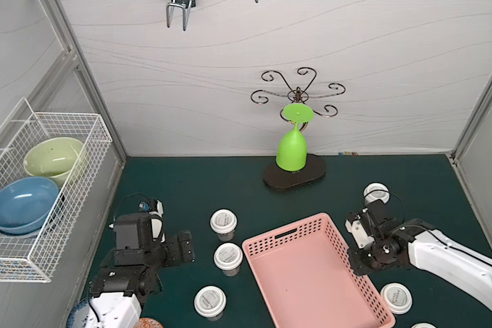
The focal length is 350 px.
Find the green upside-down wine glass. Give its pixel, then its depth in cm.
(291, 148), 92.4 cm
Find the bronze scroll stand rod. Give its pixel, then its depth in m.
(302, 98), 0.941 m
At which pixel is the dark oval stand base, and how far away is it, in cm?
(275, 178), 117.0 cm
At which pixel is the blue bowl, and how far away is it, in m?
(21, 206), 0.664 m
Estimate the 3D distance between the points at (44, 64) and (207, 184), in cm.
53.7
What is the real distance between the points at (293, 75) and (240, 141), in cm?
33.7
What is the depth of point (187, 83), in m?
1.055
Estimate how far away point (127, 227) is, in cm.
60.1
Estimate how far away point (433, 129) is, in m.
1.196
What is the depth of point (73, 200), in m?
0.676
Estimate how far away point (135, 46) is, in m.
0.963
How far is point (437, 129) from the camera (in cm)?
119.5
